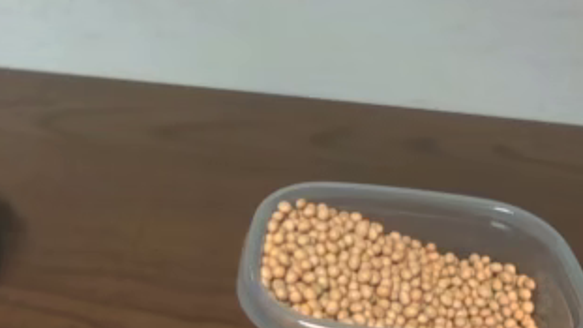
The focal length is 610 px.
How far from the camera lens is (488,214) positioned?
0.326 metres

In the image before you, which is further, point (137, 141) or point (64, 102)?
point (64, 102)

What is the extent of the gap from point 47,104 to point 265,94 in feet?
0.674

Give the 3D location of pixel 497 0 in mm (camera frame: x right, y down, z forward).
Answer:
(195, -154, 578)

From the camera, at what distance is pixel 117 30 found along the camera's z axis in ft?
1.973

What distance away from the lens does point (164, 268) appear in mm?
373

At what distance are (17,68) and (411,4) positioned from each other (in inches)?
15.60

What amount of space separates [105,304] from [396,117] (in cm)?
35.1

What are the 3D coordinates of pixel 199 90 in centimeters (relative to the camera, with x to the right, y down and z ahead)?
(-9.2, -7.3, 61.6)

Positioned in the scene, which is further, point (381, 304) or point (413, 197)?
point (413, 197)

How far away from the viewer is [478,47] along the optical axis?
59.8 centimetres

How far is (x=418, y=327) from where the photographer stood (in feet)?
0.888

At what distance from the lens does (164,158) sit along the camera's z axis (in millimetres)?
493

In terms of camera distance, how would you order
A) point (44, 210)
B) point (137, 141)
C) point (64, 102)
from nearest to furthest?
point (44, 210) < point (137, 141) < point (64, 102)

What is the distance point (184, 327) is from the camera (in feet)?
1.087

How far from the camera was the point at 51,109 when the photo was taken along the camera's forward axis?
55.4cm

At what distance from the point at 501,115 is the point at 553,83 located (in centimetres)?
5.9

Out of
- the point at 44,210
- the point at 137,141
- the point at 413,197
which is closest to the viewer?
the point at 413,197

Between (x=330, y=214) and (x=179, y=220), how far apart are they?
0.141 m

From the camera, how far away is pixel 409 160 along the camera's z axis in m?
0.519

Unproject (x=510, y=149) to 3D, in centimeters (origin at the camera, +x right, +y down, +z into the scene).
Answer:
(20.0, -1.3, 55.1)

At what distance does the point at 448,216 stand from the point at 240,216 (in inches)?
6.15

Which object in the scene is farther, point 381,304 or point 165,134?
point 165,134
